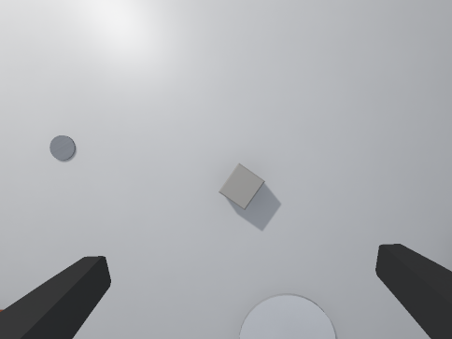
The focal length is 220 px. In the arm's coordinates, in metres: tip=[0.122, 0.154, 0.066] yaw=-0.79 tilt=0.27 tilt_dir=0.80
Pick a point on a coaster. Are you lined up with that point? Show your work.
Coaster: pixel (287, 330)
Spot straight below the gripper: (241, 212)
Error right in the image ~ 0.037 m
Error up in the image ~ -0.108 m
Image right, in the arm's axes = (cos(yaw), sin(yaw)) = (cos(-0.79), sin(-0.79)) = (0.704, -0.710)
Image up, in the arm's axes = (-sin(yaw), cos(yaw)) = (0.710, 0.704)
Move = error right * image right + error up * image up = 0.037 * (0.704, -0.710) + (-0.108) * (0.710, 0.704) = (-0.051, -0.102) m
New position = tip + move = (0.122, 0.154) + (-0.051, -0.102) = (0.071, 0.052) m
Distance to move = sqrt((-0.051)**2 + (-0.102)**2) = 0.114 m
Lined up (within 0.02 m)? 0.114 >= 0.02, so no
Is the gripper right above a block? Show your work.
Block: pixel (241, 186)
Spot straight below the gripper: (241, 212)
Error right in the image ~ 0.001 m
Error up in the image ~ 0.025 m
Image right, in the arm's axes = (cos(yaw), sin(yaw)) = (cos(-0.79), sin(-0.79)) = (0.704, -0.710)
Image up, in the arm's axes = (-sin(yaw), cos(yaw)) = (0.710, 0.704)
Move = error right * image right + error up * image up = 0.001 * (0.704, -0.710) + 0.025 * (0.710, 0.704) = (0.018, 0.017) m
New position = tip + move = (0.122, 0.154) + (0.018, 0.017) = (0.140, 0.171) m
Distance to move = sqrt(0.018**2 + 0.017**2) = 0.025 m
Lined up (within 0.02 m)? 0.025 >= 0.02, so no
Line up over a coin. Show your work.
Coin: pixel (63, 148)
Spot straight below the gripper: (241, 212)
Error right in the image ~ -0.160 m
Error up in the image ~ 0.066 m
Image right, in the arm's axes = (cos(yaw), sin(yaw)) = (cos(-0.79), sin(-0.79)) = (0.704, -0.710)
Image up, in the arm's axes = (-sin(yaw), cos(yaw)) = (0.710, 0.704)
Move = error right * image right + error up * image up = -0.160 * (0.704, -0.710) + 0.066 * (0.710, 0.704) = (-0.066, 0.160) m
New position = tip + move = (0.122, 0.154) + (-0.066, 0.160) = (0.056, 0.314) m
Distance to move = sqrt((-0.066)**2 + 0.160**2) = 0.173 m
Already lined up (within 0.02 m)? 0.173 >= 0.02, so no
